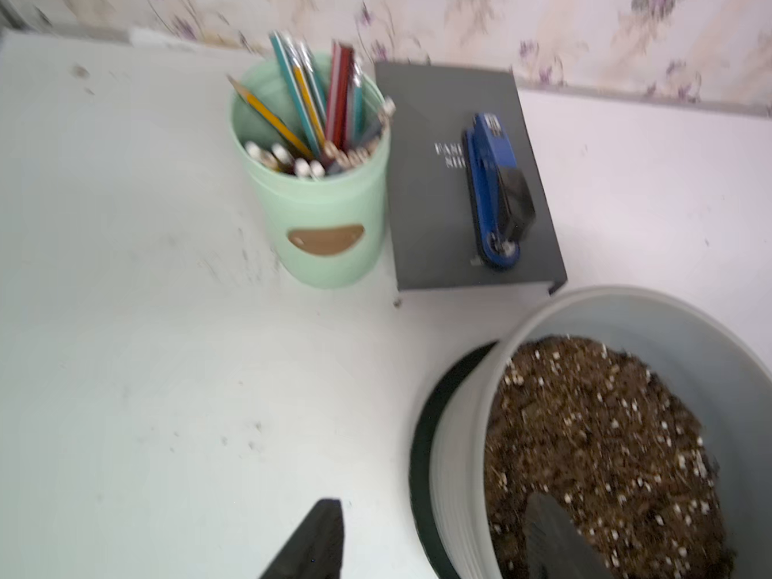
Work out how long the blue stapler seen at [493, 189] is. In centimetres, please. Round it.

15

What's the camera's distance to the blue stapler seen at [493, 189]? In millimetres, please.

361

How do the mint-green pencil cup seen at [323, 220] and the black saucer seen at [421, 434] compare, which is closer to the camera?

mint-green pencil cup

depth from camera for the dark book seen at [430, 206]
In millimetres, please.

384

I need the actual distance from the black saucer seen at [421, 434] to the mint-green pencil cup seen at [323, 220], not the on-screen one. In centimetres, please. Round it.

19

